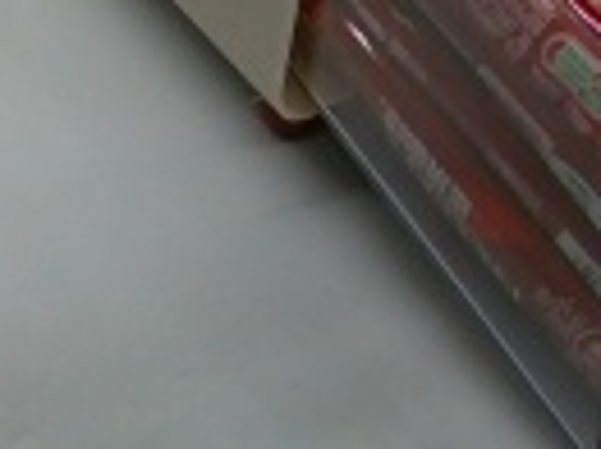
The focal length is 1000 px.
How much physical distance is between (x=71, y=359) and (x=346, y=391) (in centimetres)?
4.8

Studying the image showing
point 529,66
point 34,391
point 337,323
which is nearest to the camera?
point 529,66

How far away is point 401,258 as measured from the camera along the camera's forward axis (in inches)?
7.81

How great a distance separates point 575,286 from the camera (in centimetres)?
15.2

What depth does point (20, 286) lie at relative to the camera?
179mm

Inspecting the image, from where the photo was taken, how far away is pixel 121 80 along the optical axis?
0.223m

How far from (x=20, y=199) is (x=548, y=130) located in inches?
4.05

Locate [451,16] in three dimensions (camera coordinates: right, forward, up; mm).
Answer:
(22, 152, 31)

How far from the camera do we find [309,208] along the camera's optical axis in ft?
0.668

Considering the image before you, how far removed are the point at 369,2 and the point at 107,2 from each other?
9.8 centimetres

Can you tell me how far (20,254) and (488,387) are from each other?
0.088 meters

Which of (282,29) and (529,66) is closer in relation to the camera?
(529,66)

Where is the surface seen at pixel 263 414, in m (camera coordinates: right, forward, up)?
(-0.007, 0.169, -0.032)

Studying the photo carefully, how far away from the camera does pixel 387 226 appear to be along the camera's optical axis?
8.02 inches

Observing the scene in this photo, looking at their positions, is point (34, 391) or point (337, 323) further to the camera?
point (337, 323)

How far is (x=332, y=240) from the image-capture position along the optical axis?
0.199m

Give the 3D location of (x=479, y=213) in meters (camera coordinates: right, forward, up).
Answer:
(0.027, 0.163, 0.002)

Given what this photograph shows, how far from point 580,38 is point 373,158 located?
0.051m

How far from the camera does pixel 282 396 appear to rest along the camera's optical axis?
17.2 centimetres

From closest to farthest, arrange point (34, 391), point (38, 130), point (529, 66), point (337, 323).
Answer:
point (529, 66) < point (34, 391) < point (337, 323) < point (38, 130)

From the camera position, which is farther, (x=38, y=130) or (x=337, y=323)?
(x=38, y=130)

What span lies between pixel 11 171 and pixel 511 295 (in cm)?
10.1

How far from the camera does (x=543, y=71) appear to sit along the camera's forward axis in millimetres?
141
